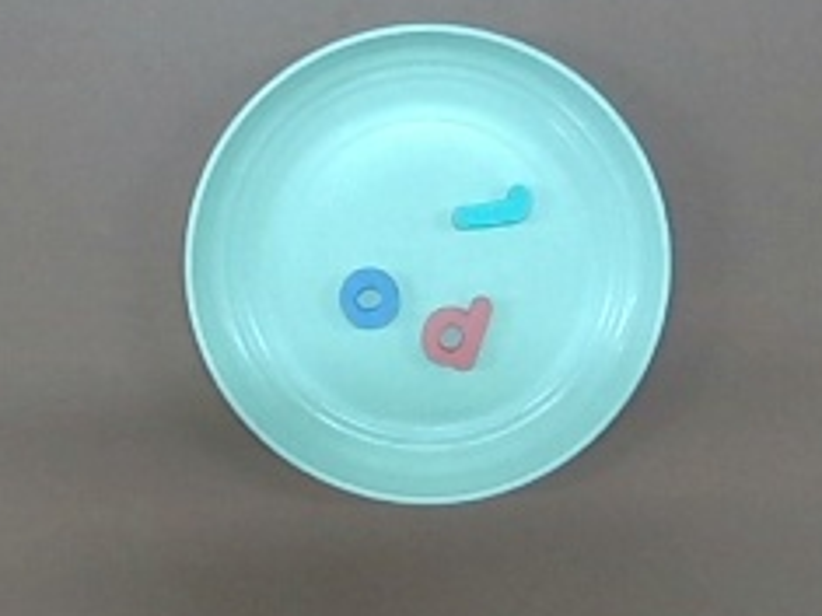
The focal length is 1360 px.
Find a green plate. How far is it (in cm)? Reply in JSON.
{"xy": [431, 218], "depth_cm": 57.2}
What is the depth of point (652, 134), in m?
0.570
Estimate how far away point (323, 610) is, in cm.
60.0
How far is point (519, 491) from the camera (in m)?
0.592
